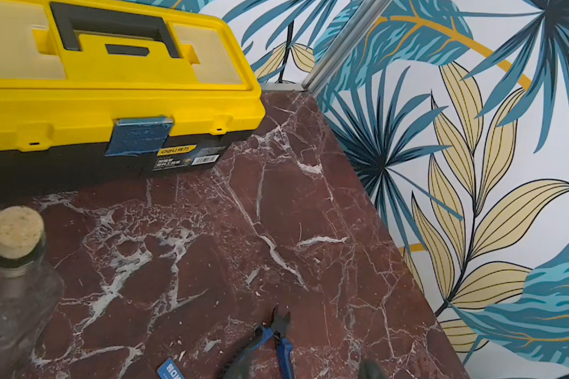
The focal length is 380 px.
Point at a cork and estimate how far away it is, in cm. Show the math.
Position in the image: (17, 223)
Opposite edges: (5, 208), (27, 253)
Size in pixels = √((27 − 5)² + (253 − 208)²) = 50 px
Real size ≈ 2.5 cm
Distance = focal length × real size / size in pixels = 380 × 2.5 / 50 = 19.0 cm
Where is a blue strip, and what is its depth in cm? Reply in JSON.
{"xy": [170, 373], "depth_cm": 45.0}
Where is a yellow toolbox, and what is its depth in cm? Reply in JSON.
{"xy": [71, 91], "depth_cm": 36.9}
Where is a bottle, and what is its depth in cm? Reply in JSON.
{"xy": [3, 297], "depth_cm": 22.7}
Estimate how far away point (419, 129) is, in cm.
80.2
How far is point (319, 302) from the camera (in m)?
0.63
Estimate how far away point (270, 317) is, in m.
0.56
